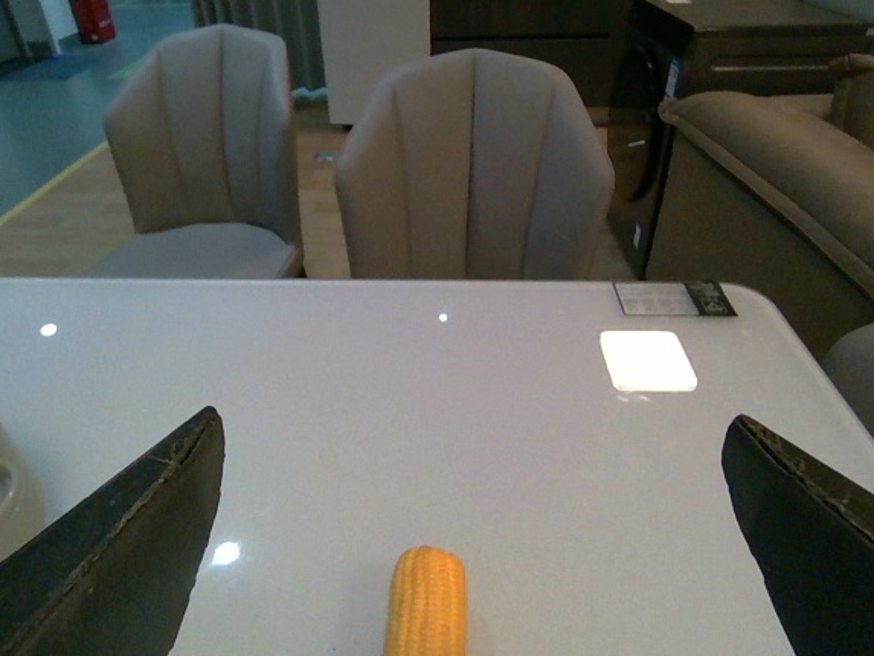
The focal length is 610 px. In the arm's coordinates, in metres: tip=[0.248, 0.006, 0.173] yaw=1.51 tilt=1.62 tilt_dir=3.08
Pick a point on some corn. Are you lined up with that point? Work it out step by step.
Corn: pixel (427, 594)
Spot straight below the gripper: below the image
Error right in the image ≈ -0.014 m
Error up in the image ≈ 0.173 m
Image right, in the arm's axes = (cos(yaw), sin(yaw)) = (cos(1.51), sin(1.51)) = (0.061, 0.998)
Image up, in the arm's axes = (-sin(yaw), cos(yaw)) = (-0.998, 0.061)
Move = error right × image right + error up × image up = -0.014 × (0.061, 0.998) + 0.173 × (-0.998, 0.061) = (-0.174, -0.003) m
Target = tip + move = (0.248, 0.006) + (-0.174, -0.003) = (0.074, 0.003) m
Length of the move = √((-0.174)² + (-0.003)²) = 0.174 m
Lined up (within 0.02 m)? 0.174 ≥ 0.02, so no
